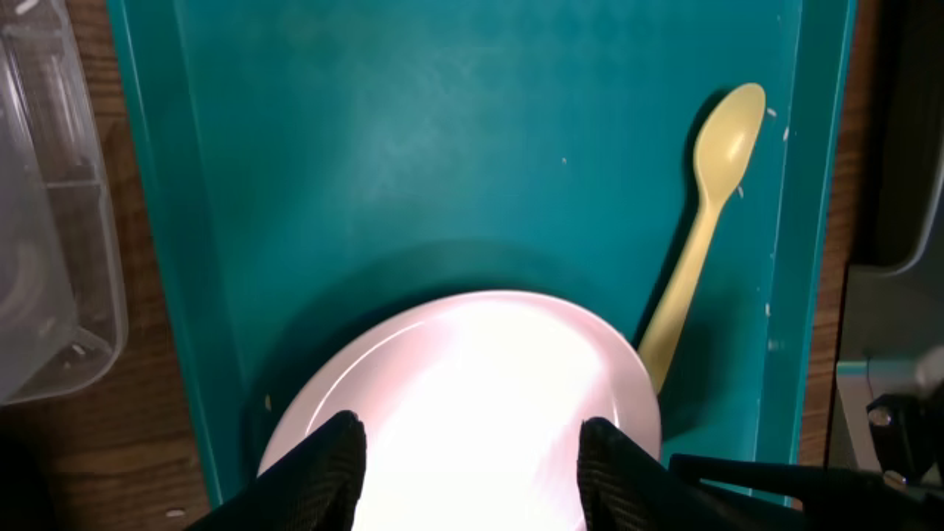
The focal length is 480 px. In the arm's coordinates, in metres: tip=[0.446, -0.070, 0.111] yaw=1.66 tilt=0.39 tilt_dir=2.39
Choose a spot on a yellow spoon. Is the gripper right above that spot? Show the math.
Yellow spoon: at (729, 132)
Spot straight below the gripper: (392, 294)
Error right in the picture ≈ 0.154 m
Error up in the picture ≈ 0.070 m
Picture right, in the arm's axes = (cos(yaw), sin(yaw)) = (cos(1.66), sin(1.66)) = (-0.089, 0.996)
Picture up, in the arm's axes = (-sin(yaw), cos(yaw)) = (-0.996, -0.089)
Move = error right * picture right + error up * picture up = 0.154 * (-0.089, 0.996) + 0.070 * (-0.996, -0.089) = (-0.083, 0.147) m
Target = tip + move = (0.446, -0.070) + (-0.083, 0.147) = (0.363, 0.077) m
Length of the move = sqrt((-0.083)^2 + 0.147^2) = 0.169 m
Lined up (within 0.02 m)? 0.169 >= 0.02, so no
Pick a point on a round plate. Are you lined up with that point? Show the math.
Round plate: at (474, 381)
Spot straight below the gripper: (392, 294)
Error right in the picture ≈ 0.035 m
Error up in the picture ≈ -0.043 m
Picture right, in the arm's axes = (cos(yaw), sin(yaw)) = (cos(1.66), sin(1.66)) = (-0.089, 0.996)
Picture up, in the arm's axes = (-sin(yaw), cos(yaw)) = (-0.996, -0.089)
Move = error right * picture right + error up * picture up = 0.035 * (-0.089, 0.996) + (-0.043) * (-0.996, -0.089) = (0.040, 0.039) m
Target = tip + move = (0.446, -0.070) + (0.040, 0.039) = (0.486, -0.031) m
Length of the move = sqrt(0.040^2 + 0.039^2) = 0.056 m
Lined up (within 0.02 m)? 0.056 >= 0.02, so no
